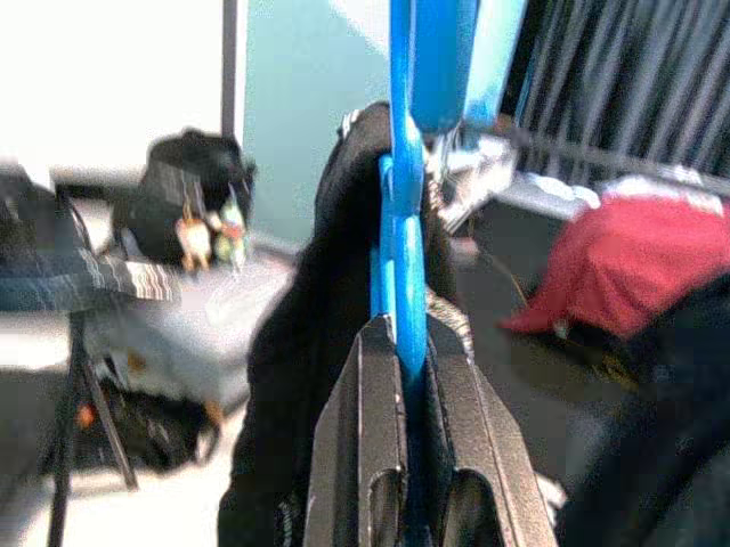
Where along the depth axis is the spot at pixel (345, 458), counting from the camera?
Close to 6.7 centimeters.
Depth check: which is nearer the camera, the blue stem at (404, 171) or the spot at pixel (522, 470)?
The spot at pixel (522, 470), I think.
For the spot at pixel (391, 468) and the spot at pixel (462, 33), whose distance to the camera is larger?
The spot at pixel (462, 33) sits farther back.
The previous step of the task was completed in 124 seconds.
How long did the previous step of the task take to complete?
124 seconds
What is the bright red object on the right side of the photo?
It is a piece of red fabric, possibly a garment.
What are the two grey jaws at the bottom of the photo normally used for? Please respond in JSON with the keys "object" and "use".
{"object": "gripper jaws", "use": "grasping and holding objects"}
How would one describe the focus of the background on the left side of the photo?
Blurred and out of focus
